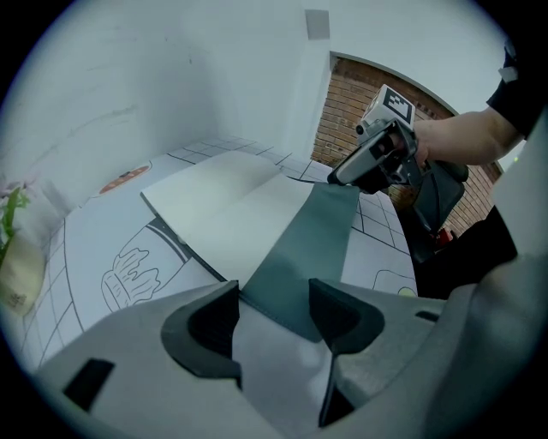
Please tell me the depth of the cover at x=309, y=249 as seen from the camera. (Unit: millimetres) Roughly is fine. Spell it out.
one hundred twenty-five millimetres
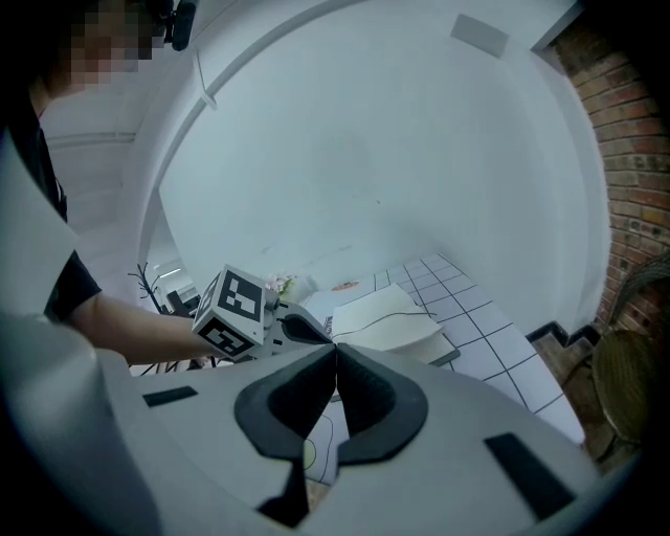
Please tell me the depth of the spot at x=332, y=200 as seen from the camera. (Unit: millimetres) Roughly is fine. Spell it out.
five hundred ninety-nine millimetres
